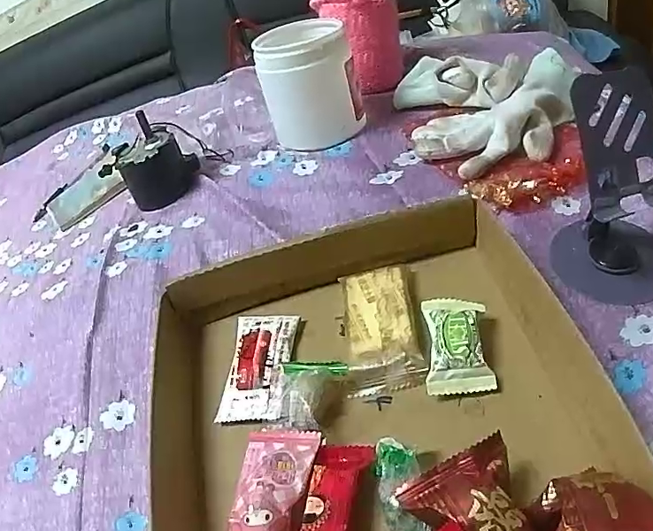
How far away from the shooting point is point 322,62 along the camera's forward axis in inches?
17.37

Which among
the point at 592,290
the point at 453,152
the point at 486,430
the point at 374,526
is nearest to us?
the point at 374,526

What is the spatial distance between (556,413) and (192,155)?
405mm

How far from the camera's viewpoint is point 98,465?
288 millimetres

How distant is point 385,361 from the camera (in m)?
0.274

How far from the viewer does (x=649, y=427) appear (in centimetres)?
22.5

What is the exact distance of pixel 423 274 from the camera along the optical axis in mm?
336

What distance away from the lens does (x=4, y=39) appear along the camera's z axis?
154.8 centimetres

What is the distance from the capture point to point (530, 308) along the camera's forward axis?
280 mm

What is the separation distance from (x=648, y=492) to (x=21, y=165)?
2.740 ft

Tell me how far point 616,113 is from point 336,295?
0.199m

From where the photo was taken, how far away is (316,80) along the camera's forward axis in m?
0.450

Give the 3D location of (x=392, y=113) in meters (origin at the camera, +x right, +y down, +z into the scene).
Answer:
(0.060, -0.150, 0.516)

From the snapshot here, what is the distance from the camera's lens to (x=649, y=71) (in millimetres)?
989

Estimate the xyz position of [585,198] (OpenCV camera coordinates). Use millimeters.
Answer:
(183, -56, 361)

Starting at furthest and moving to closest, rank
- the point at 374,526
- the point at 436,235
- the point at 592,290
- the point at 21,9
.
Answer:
the point at 21,9 → the point at 436,235 → the point at 592,290 → the point at 374,526

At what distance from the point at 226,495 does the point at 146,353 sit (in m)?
0.123

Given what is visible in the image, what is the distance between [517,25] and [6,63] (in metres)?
1.471

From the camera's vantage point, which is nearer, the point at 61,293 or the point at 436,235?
the point at 436,235

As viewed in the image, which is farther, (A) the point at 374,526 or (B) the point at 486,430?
(B) the point at 486,430

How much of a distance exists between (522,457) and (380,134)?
0.337 metres

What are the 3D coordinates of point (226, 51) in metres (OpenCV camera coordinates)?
(-0.277, -0.592, 1.390)

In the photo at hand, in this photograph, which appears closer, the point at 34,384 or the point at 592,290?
the point at 592,290
